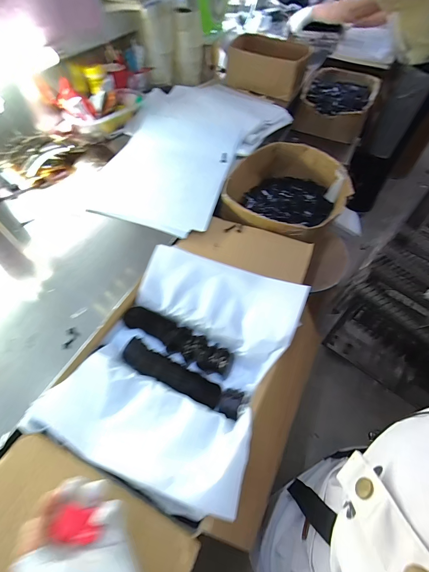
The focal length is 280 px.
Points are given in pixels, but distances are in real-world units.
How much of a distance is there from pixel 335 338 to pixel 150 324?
1.09 m

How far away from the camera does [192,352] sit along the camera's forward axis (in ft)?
1.74

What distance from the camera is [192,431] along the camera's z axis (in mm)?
420

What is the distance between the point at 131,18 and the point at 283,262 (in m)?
1.05

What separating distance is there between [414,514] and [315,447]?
121.9cm

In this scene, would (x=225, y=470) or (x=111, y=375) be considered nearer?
(x=225, y=470)

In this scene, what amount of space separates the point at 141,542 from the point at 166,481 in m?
0.08

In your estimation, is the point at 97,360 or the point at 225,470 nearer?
the point at 225,470

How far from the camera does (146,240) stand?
1125 mm

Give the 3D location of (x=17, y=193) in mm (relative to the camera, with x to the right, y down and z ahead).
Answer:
(-529, -247, 744)

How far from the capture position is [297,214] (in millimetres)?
837

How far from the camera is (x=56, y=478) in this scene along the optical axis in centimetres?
38.9

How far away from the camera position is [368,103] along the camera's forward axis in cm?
146.9

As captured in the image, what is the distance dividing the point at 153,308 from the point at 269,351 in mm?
241

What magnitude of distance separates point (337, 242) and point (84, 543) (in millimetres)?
1247

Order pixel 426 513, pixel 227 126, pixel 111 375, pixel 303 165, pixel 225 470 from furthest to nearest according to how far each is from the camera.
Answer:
pixel 227 126 → pixel 303 165 → pixel 111 375 → pixel 225 470 → pixel 426 513

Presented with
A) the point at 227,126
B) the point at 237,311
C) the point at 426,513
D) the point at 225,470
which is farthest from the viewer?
the point at 227,126

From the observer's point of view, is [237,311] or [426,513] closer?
[426,513]

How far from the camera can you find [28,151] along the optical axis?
2.687ft

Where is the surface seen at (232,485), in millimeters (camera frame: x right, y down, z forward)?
(23, 254, 353)

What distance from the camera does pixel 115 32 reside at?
103.7 cm

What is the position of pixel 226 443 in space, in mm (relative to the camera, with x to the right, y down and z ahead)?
(17, 224, 393)

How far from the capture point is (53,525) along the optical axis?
10.60 inches
